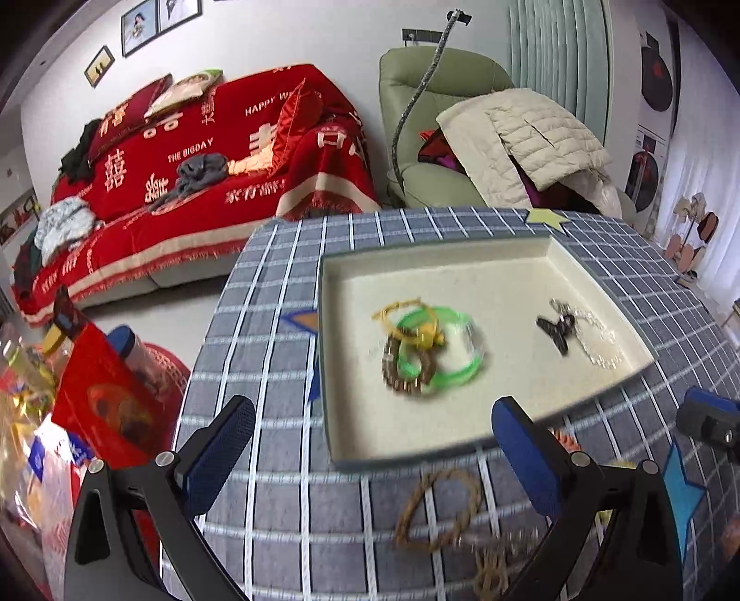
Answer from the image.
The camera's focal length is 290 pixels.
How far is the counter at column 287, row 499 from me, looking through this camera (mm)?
Close to 152 millimeters.

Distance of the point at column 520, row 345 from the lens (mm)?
Estimated at 226 millimeters.

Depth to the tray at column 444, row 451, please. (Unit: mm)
Around 149 millimeters.

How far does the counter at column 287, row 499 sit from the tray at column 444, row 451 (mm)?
Somewhere around 106 millimeters.

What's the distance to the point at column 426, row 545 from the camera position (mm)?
It's about 126 millimeters away.

